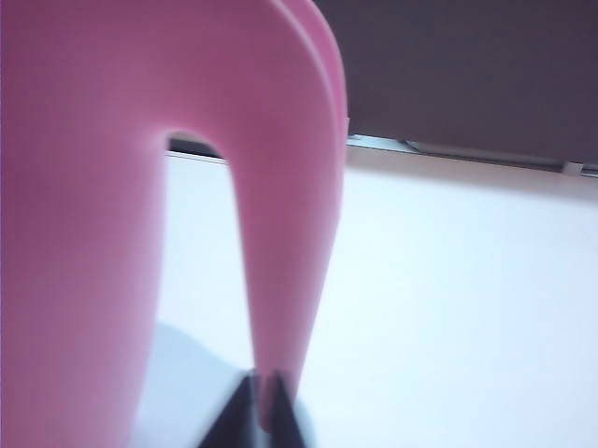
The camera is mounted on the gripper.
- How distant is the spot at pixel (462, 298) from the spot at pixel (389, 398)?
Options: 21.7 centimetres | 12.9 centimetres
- 12.9 centimetres
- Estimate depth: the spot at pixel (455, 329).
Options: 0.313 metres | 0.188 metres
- 0.313 metres
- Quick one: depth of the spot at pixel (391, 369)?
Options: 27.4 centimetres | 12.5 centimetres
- 27.4 centimetres
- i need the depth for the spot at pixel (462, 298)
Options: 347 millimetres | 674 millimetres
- 347 millimetres
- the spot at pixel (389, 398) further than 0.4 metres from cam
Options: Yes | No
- No
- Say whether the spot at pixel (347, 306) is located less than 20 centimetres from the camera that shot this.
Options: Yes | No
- No
